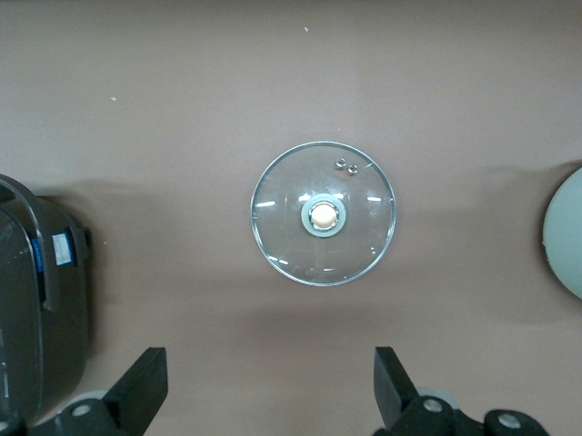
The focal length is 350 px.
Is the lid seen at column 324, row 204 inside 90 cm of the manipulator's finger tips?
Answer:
Yes.
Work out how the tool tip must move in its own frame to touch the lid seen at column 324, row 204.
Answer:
Right by 5.6 cm, up by 5.5 cm, forward by 38.7 cm.
